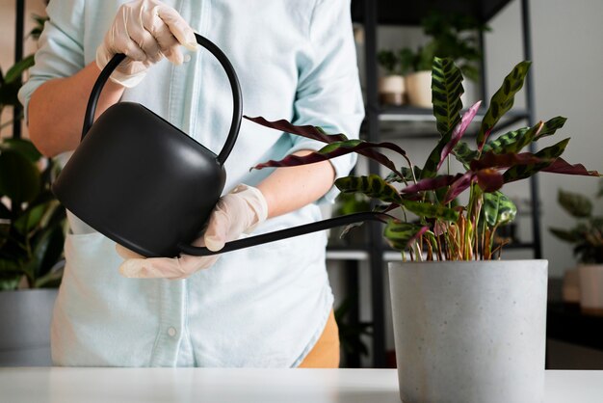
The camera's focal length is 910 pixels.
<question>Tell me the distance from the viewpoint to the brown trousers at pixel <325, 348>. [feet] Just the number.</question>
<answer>4.3</answer>
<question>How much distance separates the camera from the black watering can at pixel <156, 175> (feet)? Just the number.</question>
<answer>3.0</answer>
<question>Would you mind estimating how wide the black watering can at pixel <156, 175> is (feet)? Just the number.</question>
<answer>0.7</answer>
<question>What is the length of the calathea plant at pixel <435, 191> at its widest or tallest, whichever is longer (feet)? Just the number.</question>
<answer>1.0</answer>
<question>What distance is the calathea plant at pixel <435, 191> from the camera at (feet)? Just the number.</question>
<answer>2.9</answer>
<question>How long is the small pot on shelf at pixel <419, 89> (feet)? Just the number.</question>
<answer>0.3</answer>
